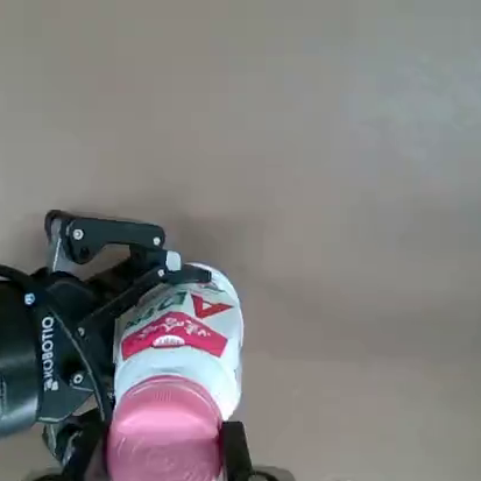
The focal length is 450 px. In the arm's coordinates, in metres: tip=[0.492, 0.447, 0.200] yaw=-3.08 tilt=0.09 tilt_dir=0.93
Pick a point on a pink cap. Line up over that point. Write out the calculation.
Pink cap: at (164, 458)
Spot straight below the gripper: (167, 439)
Error right in the image: about 0.000 m
Error up in the image: about -0.001 m
Image right, in the arm's axes = (cos(yaw), sin(yaw)) = (cos(-3.08), sin(-3.08)) = (-0.998, -0.062)
Image up, in the arm's axes = (-sin(yaw), cos(yaw)) = (0.062, -0.998)
Move = error right * image right + error up * image up = 0.000 * (-0.998, -0.062) + (-0.001) * (0.062, -0.998) = (0.000, 0.001) m
Goal = tip + move = (0.492, 0.447) + (0.000, 0.001) = (0.492, 0.448) m
Length of the move = sqrt(0.000^2 + 0.001^2) = 0.001 m
Lined up before the move (within 0.02 m)? 0.001 < 0.02, so yes
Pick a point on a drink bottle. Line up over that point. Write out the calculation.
Drink bottle: at (181, 327)
Spot straight below the gripper: (167, 439)
Error right in the image: about 0.002 m
Error up in the image: about 0.026 m
Image right, in the arm's axes = (cos(yaw), sin(yaw)) = (cos(-3.08), sin(-3.08)) = (-0.998, -0.062)
Image up, in the arm's axes = (-sin(yaw), cos(yaw)) = (0.062, -0.998)
Move = error right * image right + error up * image up = 0.002 * (-0.998, -0.062) + 0.026 * (0.062, -0.998) = (0.000, -0.026) m
Goal = tip + move = (0.492, 0.447) + (0.000, -0.026) = (0.492, 0.421) m
Length of the move = sqrt(0.000^2 + (-0.026)^2) = 0.026 m
Lined up before the move (within 0.02 m)? 0.026 >= 0.02, so no
